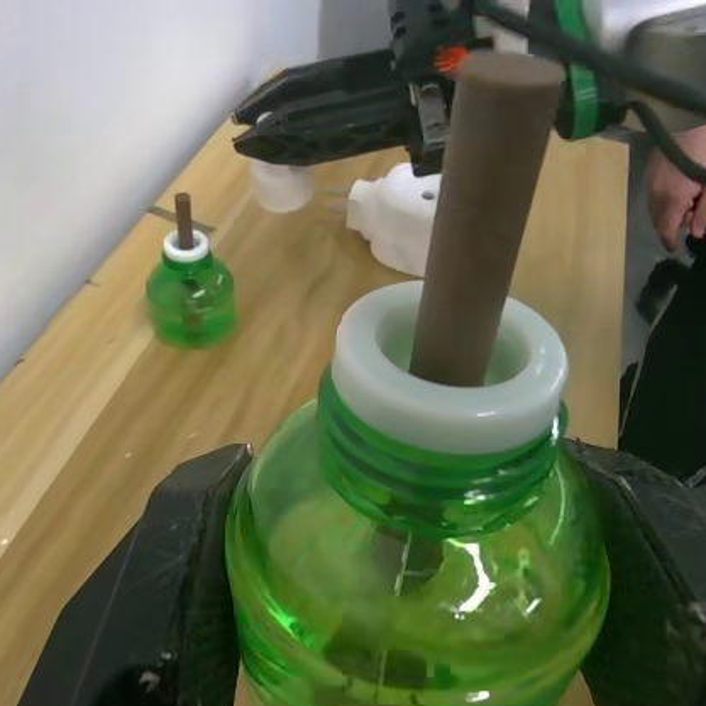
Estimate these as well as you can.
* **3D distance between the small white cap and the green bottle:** 26.5 cm.
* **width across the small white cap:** 2.8 cm.
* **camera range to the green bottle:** 6.5 cm.
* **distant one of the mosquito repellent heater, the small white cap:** The mosquito repellent heater.
